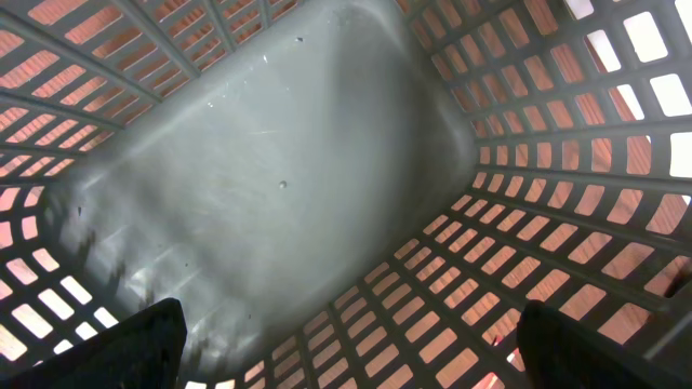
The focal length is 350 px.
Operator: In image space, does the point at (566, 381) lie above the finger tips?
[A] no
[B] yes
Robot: [A]
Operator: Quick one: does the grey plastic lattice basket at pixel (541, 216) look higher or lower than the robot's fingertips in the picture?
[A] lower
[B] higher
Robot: [B]
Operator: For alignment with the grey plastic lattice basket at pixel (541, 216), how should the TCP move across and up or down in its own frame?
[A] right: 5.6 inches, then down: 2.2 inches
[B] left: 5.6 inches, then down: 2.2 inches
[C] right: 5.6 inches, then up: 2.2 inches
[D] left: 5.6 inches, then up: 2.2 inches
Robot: [A]
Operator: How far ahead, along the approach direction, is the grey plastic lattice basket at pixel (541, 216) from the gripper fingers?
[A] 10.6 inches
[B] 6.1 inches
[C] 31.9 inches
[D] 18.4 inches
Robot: [B]
